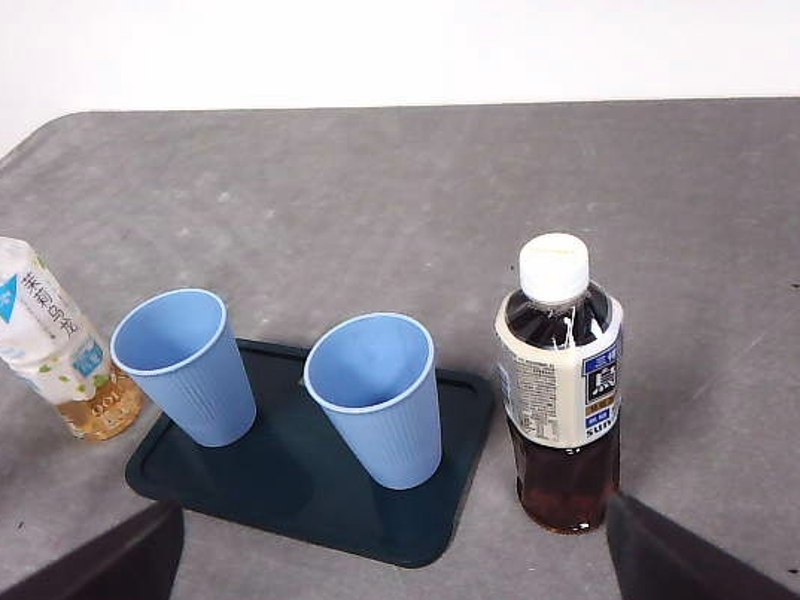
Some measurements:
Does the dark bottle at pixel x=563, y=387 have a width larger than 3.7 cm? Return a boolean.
true
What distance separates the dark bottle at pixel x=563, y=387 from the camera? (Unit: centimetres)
Maybe 32.3 cm.
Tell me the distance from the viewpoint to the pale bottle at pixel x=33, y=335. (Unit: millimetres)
The camera is 483 mm from the pale bottle at pixel x=33, y=335.
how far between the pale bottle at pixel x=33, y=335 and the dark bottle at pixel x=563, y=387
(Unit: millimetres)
Around 377 mm, point to point.
